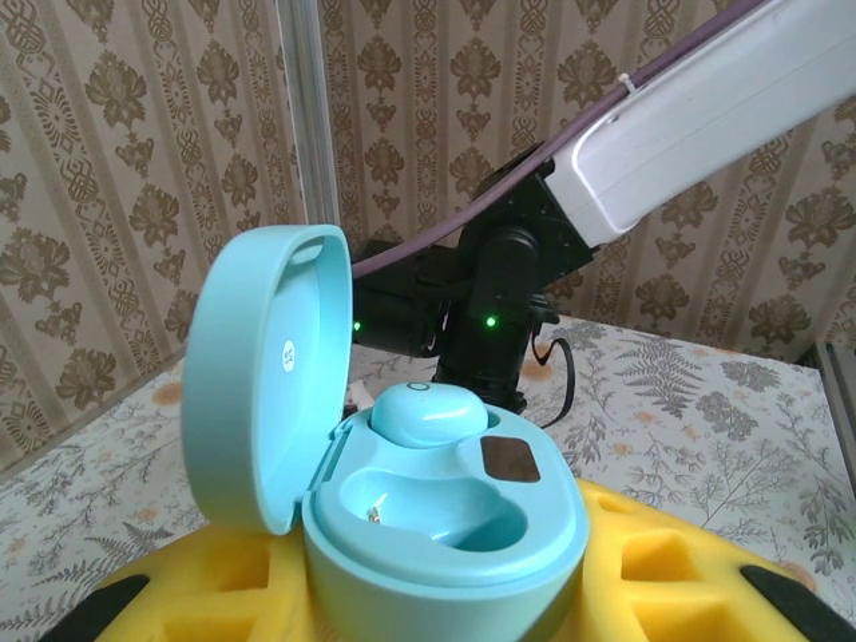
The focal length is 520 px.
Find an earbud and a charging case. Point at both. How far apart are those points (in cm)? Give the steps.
Earbud: pixel (417, 415), depth ≈ 8.6 cm
Charging case: pixel (396, 515), depth ≈ 7.3 cm
Difference in the image plane ≈ 1.2 cm
Depth difference = 8.6 - 7.3 = 1.3 cm
Total distance = √(difference in the image plane² + depth difference²) = √(1.2² + 1.3²) = 1.8 cm
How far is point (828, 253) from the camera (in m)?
0.594
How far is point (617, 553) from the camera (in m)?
0.064
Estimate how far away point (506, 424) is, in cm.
9.2
